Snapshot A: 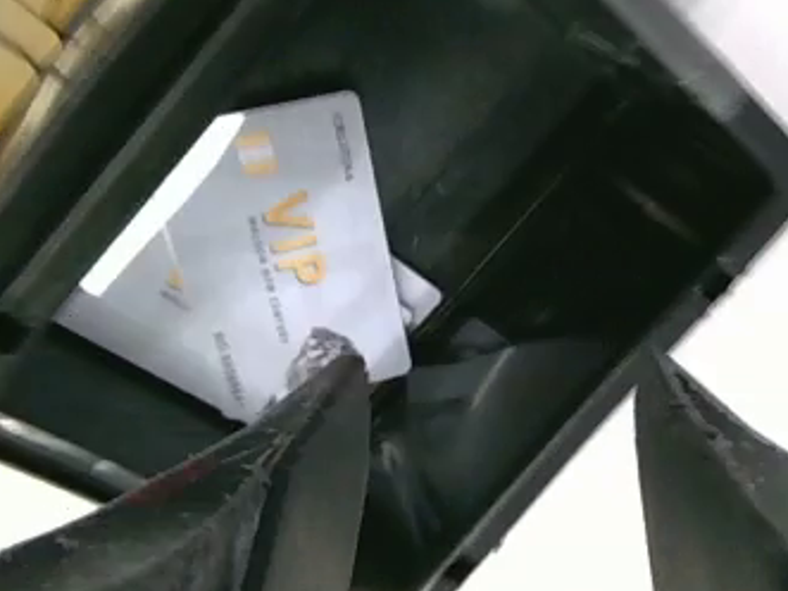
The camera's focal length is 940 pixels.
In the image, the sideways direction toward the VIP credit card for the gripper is left.
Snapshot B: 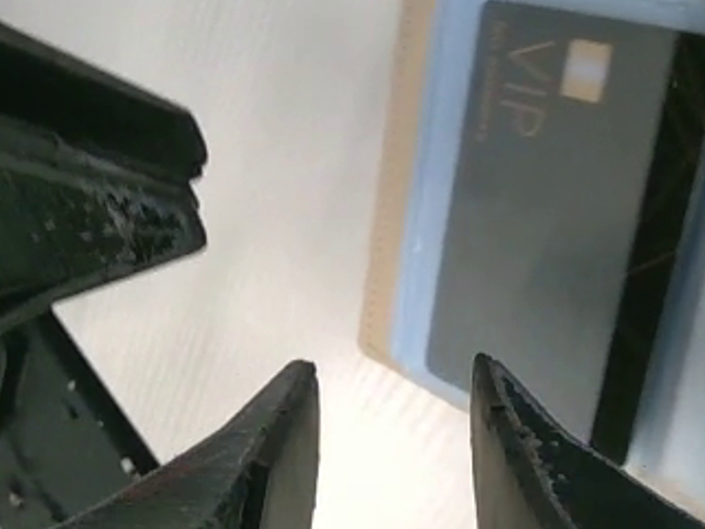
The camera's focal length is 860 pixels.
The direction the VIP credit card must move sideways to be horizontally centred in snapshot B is left.
